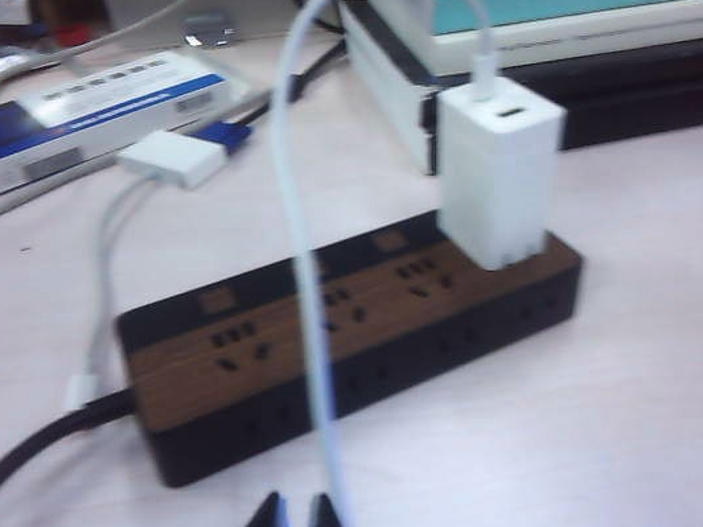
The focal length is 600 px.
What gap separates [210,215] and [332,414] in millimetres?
174

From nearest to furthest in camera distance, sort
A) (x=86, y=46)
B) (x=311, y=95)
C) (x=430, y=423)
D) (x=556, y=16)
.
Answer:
1. (x=430, y=423)
2. (x=556, y=16)
3. (x=311, y=95)
4. (x=86, y=46)

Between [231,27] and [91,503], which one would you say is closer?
[91,503]

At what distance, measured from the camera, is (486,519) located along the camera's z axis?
0.209 meters

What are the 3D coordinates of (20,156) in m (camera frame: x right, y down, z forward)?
(-0.216, -0.070, 0.396)

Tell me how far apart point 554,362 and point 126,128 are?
13.17 inches

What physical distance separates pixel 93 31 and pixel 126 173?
0.318m

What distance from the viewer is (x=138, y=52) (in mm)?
596

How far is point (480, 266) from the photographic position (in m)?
0.263

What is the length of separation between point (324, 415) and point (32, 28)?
58.4 cm

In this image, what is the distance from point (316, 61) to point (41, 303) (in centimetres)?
31.2

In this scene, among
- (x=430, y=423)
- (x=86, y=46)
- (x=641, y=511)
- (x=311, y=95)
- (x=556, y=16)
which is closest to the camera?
(x=641, y=511)

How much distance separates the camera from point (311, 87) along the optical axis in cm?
50.4

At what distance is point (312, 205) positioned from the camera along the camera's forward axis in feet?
1.207

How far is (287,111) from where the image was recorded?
47.3 cm

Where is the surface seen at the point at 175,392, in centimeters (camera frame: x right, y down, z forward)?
(-6.4, 4.7, 22.0)

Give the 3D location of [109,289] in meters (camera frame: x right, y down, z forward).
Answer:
(-0.127, 0.014, 0.317)

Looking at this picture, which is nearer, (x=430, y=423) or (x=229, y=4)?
(x=430, y=423)

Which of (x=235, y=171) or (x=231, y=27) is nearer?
(x=235, y=171)

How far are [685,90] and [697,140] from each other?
0.112 feet

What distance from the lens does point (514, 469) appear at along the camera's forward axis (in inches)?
8.75

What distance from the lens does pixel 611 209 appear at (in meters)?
0.344

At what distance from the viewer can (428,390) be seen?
25.3 centimetres
